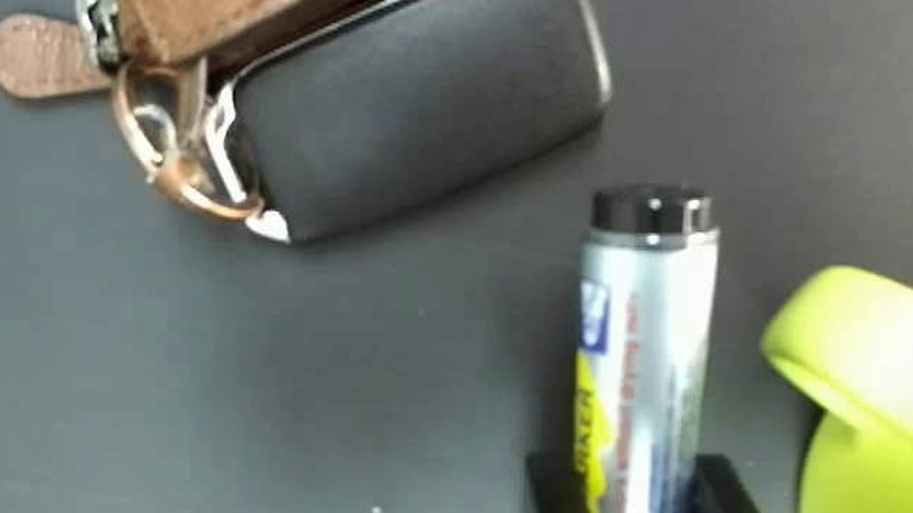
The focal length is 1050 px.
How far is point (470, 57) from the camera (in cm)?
18.6
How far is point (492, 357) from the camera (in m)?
0.218
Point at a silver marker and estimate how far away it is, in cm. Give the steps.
Position in the image: (650, 359)
Endpoints: (575, 414), (699, 424)
Size in the image = √((699 − 575)² + (424 − 414)²) = 124 px
Actual size ≈ 1.9 cm
Distance = focal length × actual size / size in the image = 1050 × 1.9 / 124 = 16.1 cm
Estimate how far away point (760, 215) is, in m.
0.212
